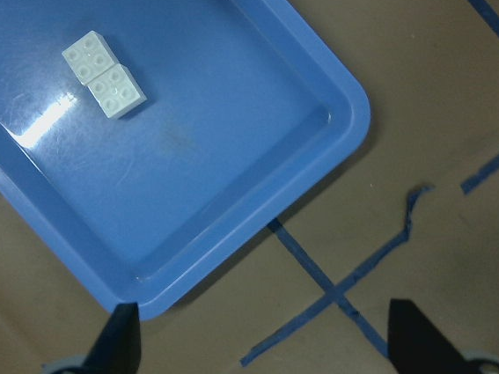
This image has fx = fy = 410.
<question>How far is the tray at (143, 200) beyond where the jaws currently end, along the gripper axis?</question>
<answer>It's 7 inches.</answer>
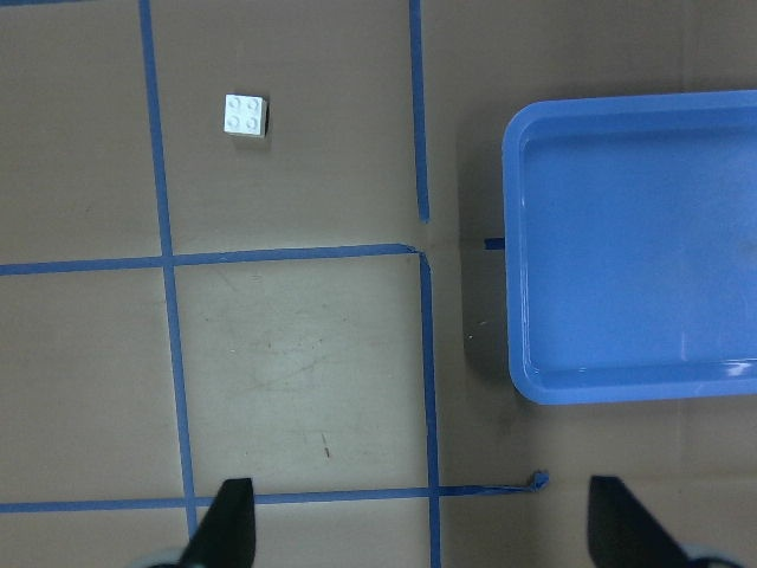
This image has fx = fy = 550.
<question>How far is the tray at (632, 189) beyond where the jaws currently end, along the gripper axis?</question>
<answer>It's 14 inches.</answer>
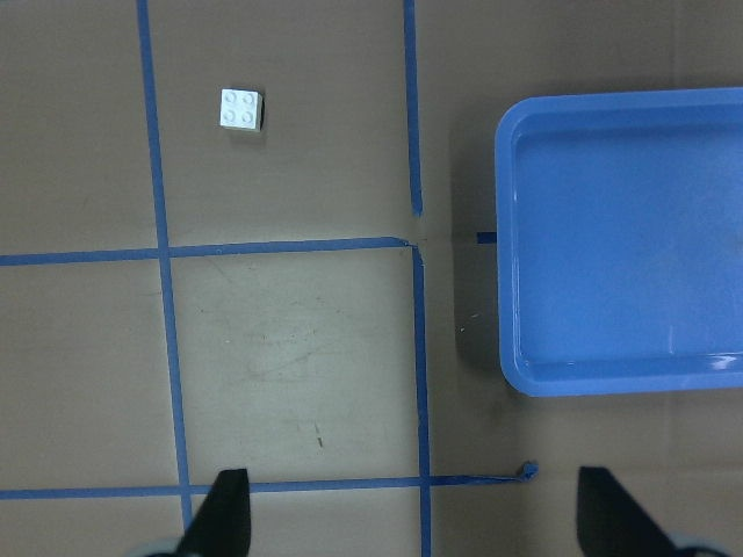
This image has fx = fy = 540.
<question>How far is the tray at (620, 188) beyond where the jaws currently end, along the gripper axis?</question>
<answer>It's 14 inches.</answer>
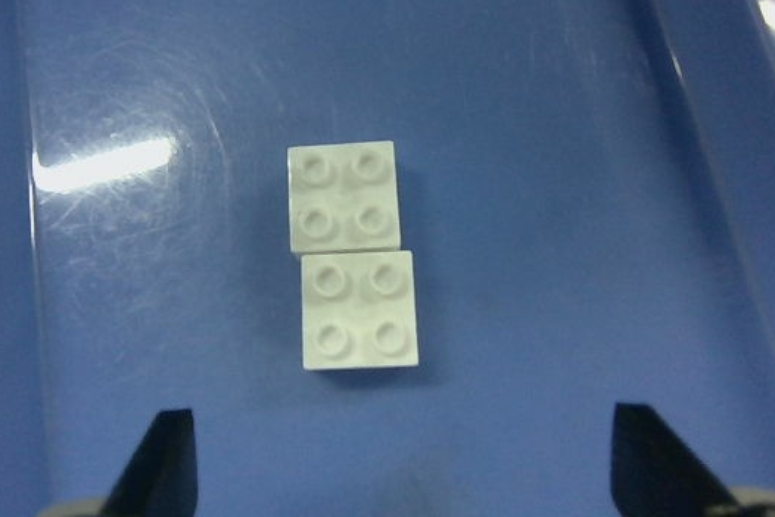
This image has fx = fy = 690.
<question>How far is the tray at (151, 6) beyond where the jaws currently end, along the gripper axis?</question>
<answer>It's 4 inches.</answer>
